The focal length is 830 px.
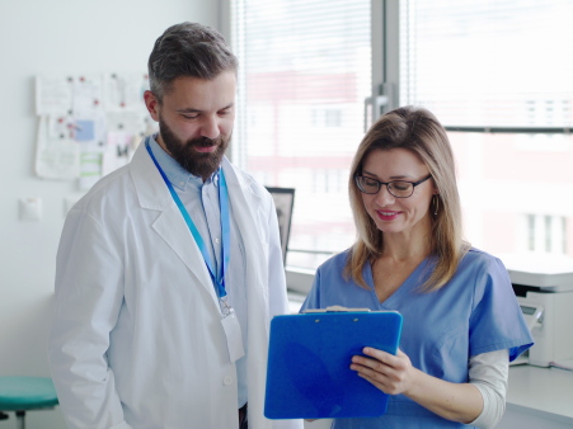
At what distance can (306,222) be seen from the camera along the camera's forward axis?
3.71 metres

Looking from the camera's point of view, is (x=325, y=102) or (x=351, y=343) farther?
(x=325, y=102)

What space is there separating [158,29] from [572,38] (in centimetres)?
190

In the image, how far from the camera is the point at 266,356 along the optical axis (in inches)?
69.5

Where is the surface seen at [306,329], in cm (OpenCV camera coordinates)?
(4, 21, 148)

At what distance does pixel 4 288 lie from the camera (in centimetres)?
344

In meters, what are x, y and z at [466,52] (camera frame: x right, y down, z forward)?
(0.66, -0.59, 3.04)

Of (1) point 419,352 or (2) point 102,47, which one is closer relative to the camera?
(1) point 419,352

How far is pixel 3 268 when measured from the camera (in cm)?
343

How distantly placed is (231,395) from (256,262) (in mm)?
287

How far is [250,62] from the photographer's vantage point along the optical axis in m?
3.94

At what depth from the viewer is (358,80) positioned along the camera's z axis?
345 cm

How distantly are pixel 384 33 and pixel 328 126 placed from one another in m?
0.50

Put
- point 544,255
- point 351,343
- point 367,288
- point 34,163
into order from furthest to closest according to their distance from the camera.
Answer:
point 34,163 > point 544,255 > point 367,288 > point 351,343

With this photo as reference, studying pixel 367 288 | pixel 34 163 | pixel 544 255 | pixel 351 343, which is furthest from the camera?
pixel 34 163

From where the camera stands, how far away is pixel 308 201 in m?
3.71

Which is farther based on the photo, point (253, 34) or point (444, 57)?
point (253, 34)

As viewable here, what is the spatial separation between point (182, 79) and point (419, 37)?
179 cm

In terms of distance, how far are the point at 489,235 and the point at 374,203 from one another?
1.47 m

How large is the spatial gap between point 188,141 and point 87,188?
2104 millimetres

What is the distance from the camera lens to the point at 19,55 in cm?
342

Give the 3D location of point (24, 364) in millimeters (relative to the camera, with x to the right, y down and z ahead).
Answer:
(-1127, 648, 3528)

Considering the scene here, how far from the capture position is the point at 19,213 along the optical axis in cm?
346
